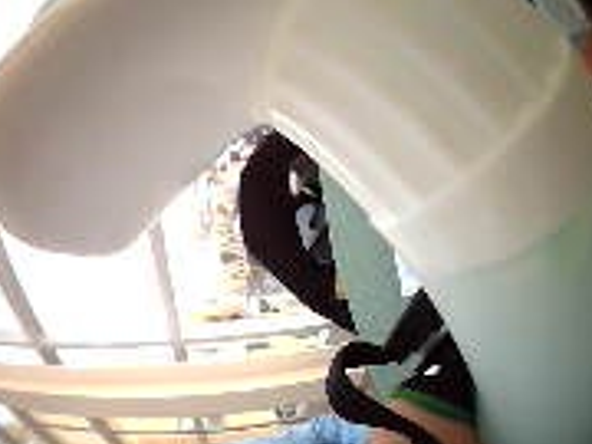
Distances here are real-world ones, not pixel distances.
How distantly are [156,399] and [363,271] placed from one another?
57.17 inches

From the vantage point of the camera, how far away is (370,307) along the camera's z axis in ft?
1.157

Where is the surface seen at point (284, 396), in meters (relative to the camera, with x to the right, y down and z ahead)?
(-0.024, 0.989, 1.249)

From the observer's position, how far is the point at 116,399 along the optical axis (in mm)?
1002

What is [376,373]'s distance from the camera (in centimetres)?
32.2

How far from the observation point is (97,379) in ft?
3.603

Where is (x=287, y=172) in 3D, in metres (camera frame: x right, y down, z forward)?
(-0.022, -0.155, 0.805)

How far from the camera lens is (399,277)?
0.294 metres

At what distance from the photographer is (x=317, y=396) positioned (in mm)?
1295

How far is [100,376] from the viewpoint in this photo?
1.114 m

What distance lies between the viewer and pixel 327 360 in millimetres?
1506

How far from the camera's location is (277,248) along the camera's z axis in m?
0.787

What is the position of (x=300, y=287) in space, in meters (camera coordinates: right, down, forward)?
(0.019, 0.196, 0.756)
